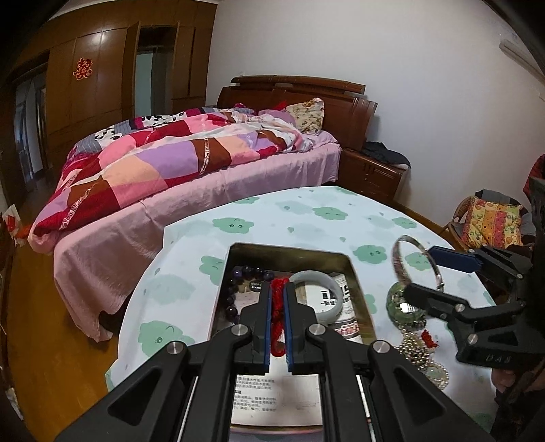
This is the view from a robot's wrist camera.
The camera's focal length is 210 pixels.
[INFO] direct distance the surface at column 326, row 192–the surface at column 315, row 75: 197 cm
[INFO] camera proximity the open metal tin at column 355, row 283 vs the nightstand at column 375, row 173: the open metal tin
[INFO] the surface at column 405, row 175 z-depth: 146 cm
[INFO] the surface at column 147, row 109 distance from lens: 272 cm
[INFO] front-most of the surface at column 302, row 103, the surface at column 326, row 192: the surface at column 326, row 192
